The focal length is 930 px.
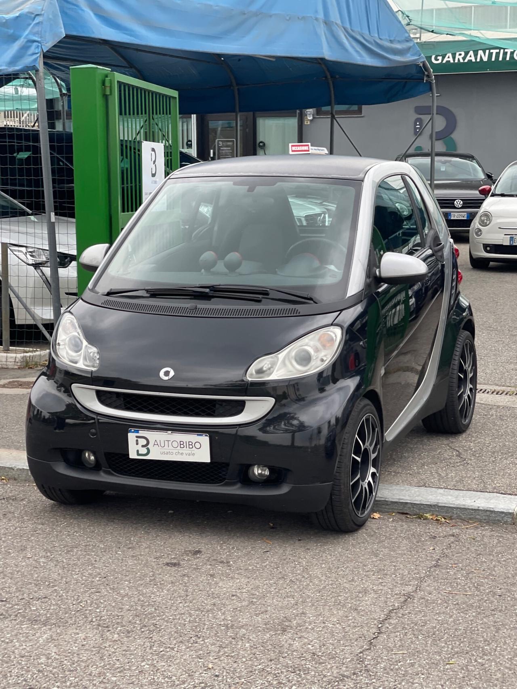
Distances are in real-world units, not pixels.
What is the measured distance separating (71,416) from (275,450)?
93 cm

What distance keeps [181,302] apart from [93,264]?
842 mm

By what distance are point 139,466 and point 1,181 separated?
7854mm

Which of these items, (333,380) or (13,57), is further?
(13,57)

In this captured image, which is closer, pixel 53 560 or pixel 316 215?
pixel 53 560

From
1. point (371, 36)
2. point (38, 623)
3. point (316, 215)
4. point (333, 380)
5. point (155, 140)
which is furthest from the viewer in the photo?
point (371, 36)

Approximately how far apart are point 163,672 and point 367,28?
29.3ft

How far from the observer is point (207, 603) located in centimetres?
346

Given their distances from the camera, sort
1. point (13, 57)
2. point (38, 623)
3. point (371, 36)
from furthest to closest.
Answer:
1. point (371, 36)
2. point (13, 57)
3. point (38, 623)

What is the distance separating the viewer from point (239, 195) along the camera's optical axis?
483 centimetres

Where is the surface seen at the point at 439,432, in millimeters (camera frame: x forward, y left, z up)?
(5762, -1126, -550)

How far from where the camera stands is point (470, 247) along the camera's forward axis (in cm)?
1379

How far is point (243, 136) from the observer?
25.8 meters

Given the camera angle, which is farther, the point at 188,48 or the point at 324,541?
the point at 188,48

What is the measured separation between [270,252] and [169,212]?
27.6 inches

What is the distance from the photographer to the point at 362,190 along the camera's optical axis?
4.66 metres

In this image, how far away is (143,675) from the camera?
9.59 ft

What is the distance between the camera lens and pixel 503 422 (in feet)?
19.7

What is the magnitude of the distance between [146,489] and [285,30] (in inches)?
258

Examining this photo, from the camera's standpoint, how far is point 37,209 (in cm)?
1056

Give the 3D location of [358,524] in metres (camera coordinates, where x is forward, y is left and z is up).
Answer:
(4.15, -0.45, -0.80)

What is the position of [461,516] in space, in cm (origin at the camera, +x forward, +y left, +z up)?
(439, -96, -82)

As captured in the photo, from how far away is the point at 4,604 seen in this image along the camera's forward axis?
3.47 m
